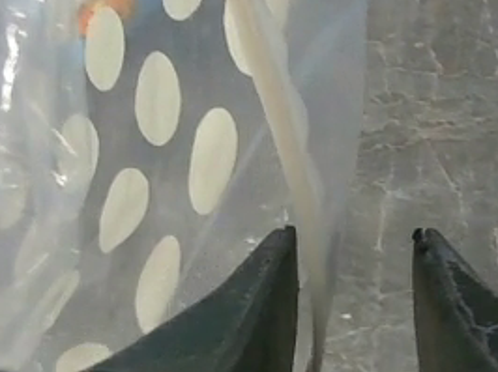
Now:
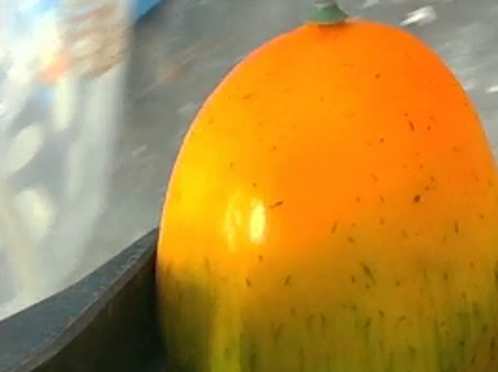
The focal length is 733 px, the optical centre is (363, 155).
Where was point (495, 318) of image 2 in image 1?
moved
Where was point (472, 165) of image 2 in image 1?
moved
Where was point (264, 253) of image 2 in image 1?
moved
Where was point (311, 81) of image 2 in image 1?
moved
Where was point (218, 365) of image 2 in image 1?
moved
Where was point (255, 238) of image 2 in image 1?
moved
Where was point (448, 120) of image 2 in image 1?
moved
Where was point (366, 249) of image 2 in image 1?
out of view
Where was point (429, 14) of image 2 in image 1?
out of view
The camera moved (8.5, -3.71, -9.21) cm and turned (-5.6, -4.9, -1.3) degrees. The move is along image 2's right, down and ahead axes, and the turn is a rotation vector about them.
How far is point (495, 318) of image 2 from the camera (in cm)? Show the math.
In image 1: it moved, so can't triangulate
Depth by eye ≈ 11.1 cm
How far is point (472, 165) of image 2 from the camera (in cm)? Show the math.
In image 1: it moved, so can't triangulate
Depth by eye ≈ 11.3 cm
